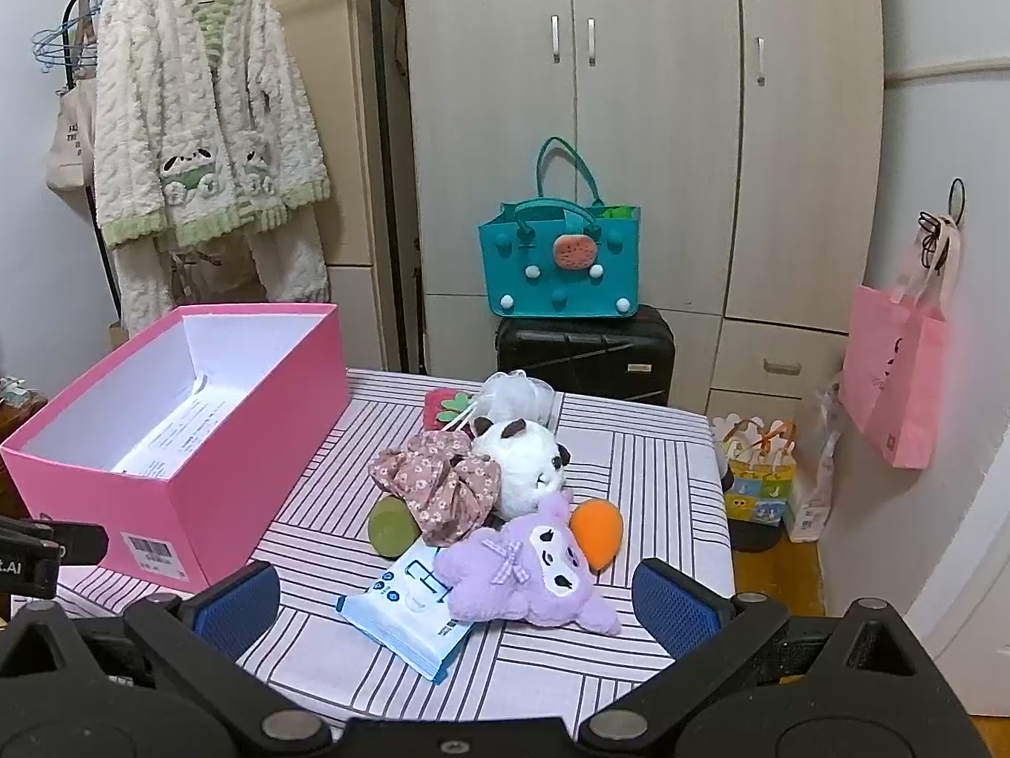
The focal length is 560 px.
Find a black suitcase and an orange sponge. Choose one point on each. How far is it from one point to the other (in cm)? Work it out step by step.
Black suitcase: at (585, 354), depth ≈ 102.7 cm
Orange sponge: at (599, 525), depth ≈ 36.9 cm
Gap across the image ≈ 26.9 cm
Depth gap = 102.7 − 36.9 = 65.8 cm
Total distance = √(gap across the image² + depth gap²) = √(26.9² + 65.8²) = 71.1 cm
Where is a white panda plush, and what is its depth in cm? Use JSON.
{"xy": [522, 462], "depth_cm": 38.9}
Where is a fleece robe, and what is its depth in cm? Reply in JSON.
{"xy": [202, 120], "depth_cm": 88.9}
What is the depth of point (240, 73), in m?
0.943
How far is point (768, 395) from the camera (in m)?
1.206
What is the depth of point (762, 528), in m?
1.241
